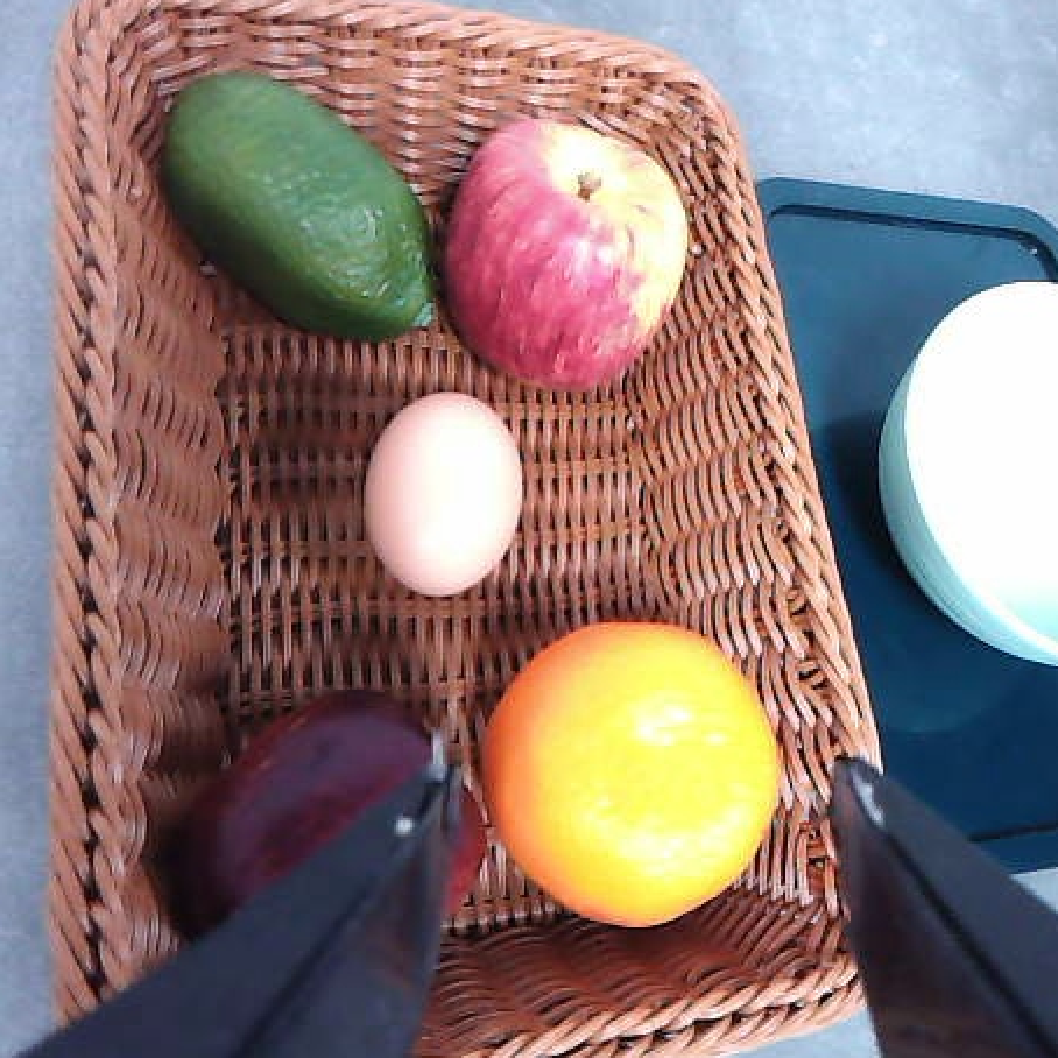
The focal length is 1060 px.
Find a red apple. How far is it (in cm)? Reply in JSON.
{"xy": [567, 231], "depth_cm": 28.8}
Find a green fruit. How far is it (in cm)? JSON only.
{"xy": [292, 203], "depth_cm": 28.3}
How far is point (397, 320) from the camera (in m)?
0.31
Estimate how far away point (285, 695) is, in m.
0.29
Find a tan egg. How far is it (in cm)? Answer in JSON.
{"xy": [443, 495], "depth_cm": 28.5}
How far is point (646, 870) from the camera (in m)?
0.26
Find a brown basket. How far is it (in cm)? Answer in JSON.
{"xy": [220, 588], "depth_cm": 29.1}
